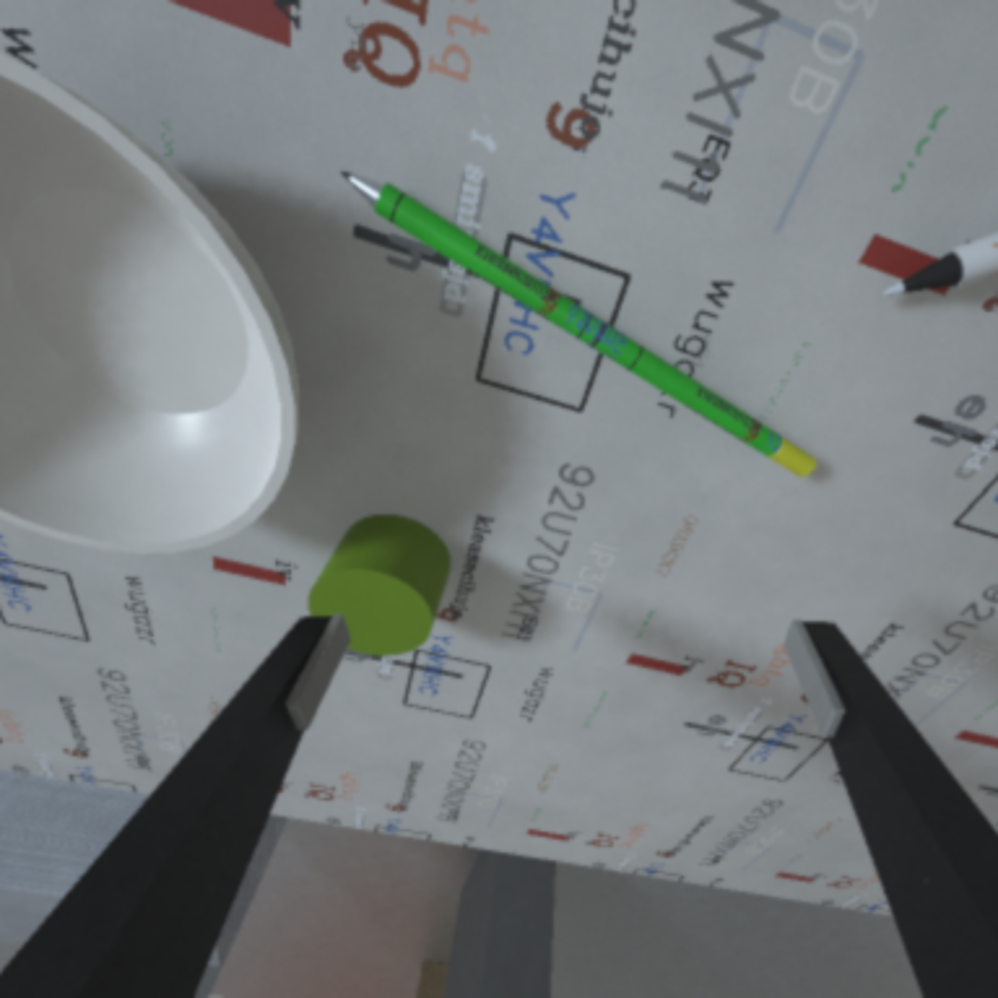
fingertip-nearest of the bowl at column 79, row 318, point column 593, row 450 - point column 593, row 450
the cap left-right relation to gripper - left
point column 297, row 29 sideways correction - left by 5 cm
tool tip to the pen at column 575, row 320 - 7 cm
